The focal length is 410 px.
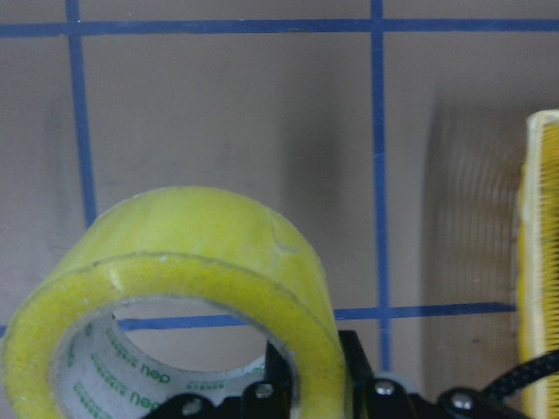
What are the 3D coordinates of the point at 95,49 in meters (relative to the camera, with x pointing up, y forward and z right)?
(0.123, 0.307, -0.141)

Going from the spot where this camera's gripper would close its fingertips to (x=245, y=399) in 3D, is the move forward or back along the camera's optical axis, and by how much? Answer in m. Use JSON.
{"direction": "back", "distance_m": 0.050}

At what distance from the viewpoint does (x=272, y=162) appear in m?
0.325

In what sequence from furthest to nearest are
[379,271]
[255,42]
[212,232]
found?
[379,271], [255,42], [212,232]

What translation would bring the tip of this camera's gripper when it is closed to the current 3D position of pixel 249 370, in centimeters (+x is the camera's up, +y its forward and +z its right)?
(-1.6, 2.8, -2.7)

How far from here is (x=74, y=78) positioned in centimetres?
30.9

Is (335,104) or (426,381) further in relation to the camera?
(426,381)

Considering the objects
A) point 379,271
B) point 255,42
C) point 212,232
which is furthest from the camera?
point 379,271

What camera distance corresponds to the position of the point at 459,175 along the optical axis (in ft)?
1.095

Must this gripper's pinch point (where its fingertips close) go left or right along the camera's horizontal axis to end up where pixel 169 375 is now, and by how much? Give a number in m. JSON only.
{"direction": "left", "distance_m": 0.062}

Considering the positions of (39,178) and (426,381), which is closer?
(39,178)

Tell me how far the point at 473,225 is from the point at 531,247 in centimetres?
6.4

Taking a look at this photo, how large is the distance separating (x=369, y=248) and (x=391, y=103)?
0.119 metres

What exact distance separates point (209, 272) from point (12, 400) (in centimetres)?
8.1

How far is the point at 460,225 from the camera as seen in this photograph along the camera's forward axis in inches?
13.37

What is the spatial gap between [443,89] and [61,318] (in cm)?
31.1

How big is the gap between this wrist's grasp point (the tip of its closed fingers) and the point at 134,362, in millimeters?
77

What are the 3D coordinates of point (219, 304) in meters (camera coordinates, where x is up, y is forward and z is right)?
(-0.026, 0.115, -0.017)

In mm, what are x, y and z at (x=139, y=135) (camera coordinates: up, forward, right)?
(59, 317, -111)

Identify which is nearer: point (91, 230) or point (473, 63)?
point (91, 230)

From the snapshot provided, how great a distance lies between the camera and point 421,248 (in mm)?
341

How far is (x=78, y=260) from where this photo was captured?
0.116m

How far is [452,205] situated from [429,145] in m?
0.054

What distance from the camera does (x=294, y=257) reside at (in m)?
0.139

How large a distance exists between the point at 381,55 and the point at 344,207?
0.123 metres

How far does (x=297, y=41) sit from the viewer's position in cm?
31.4

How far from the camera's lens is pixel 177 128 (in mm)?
318
